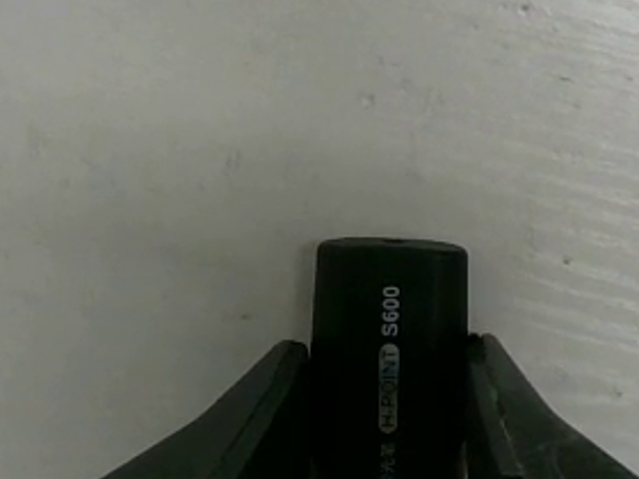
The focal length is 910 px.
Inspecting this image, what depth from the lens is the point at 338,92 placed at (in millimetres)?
147

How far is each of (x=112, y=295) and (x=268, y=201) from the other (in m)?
0.032

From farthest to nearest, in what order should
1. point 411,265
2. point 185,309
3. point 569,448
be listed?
point 185,309 → point 411,265 → point 569,448

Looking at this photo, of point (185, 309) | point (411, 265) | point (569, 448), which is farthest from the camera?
point (185, 309)

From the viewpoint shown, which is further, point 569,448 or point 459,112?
point 459,112

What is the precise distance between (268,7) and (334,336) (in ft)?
0.177

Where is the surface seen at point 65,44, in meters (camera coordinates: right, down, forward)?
(-0.042, -0.032, 0.154)

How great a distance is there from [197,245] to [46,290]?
28 millimetres

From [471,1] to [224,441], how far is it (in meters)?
0.080

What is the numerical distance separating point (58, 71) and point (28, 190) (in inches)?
0.82

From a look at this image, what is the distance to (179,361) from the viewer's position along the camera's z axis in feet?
0.521

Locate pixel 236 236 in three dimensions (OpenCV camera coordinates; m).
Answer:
(-0.014, -0.001, 0.154)

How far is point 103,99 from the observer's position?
154mm

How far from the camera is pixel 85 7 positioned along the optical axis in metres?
0.153

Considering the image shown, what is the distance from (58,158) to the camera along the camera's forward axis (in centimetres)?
15.7

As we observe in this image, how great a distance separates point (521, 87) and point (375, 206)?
3.0cm

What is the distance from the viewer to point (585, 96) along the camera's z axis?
0.461 feet

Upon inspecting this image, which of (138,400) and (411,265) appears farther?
(138,400)

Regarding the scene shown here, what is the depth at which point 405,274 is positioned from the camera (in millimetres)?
134

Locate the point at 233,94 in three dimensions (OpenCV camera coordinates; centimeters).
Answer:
(-1.4, -2.4, 15.0)

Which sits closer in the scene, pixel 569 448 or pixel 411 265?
pixel 569 448

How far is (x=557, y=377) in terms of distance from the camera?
14.8 centimetres

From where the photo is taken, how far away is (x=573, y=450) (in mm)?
93
